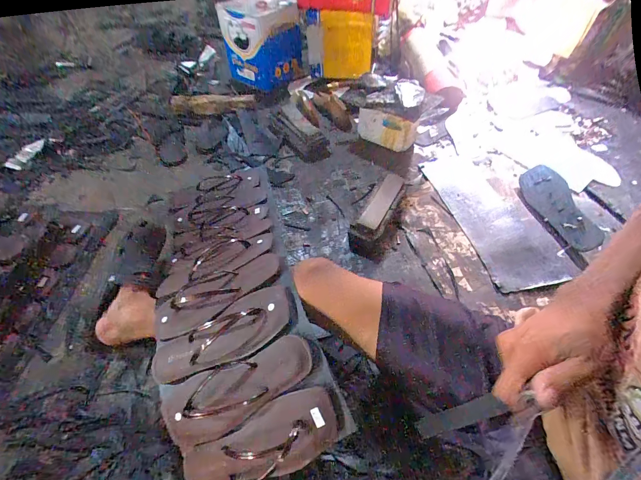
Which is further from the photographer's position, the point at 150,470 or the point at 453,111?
the point at 453,111

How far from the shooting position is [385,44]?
118.3 centimetres

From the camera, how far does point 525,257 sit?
72.6 cm

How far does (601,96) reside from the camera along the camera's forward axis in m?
1.033

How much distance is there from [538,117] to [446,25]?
515mm

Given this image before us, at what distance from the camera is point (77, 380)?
0.609 metres

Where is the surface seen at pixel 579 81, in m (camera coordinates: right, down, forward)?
(0.905, -0.553, 1.064)

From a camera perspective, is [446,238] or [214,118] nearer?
[446,238]

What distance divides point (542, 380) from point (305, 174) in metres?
0.773

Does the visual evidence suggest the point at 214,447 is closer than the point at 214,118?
Yes

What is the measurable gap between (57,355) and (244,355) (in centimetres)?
46.6

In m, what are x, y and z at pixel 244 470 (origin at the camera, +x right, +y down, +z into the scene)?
(-0.109, 0.330, 0.436)

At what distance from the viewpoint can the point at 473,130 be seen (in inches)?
38.93

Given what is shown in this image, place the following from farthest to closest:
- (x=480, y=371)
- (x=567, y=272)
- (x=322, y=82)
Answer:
(x=322, y=82) > (x=567, y=272) > (x=480, y=371)

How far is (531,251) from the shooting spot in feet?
2.418

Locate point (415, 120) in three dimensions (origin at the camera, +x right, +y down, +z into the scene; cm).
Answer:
(27.1, -34.3, 87.2)

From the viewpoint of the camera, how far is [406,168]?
920mm

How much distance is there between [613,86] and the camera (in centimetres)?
103.4

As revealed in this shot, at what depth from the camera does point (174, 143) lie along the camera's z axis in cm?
104.0

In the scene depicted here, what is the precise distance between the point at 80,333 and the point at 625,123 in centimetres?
162.5

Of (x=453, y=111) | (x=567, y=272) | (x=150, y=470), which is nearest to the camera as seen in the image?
(x=150, y=470)

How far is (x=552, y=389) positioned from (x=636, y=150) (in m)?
1.034

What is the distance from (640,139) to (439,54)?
0.679m
